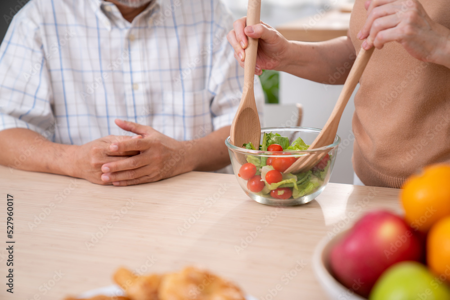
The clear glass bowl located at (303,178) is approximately 18.0 cm in width.
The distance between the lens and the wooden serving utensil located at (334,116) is 98.6 cm.
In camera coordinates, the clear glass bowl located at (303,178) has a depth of 99.4 cm.
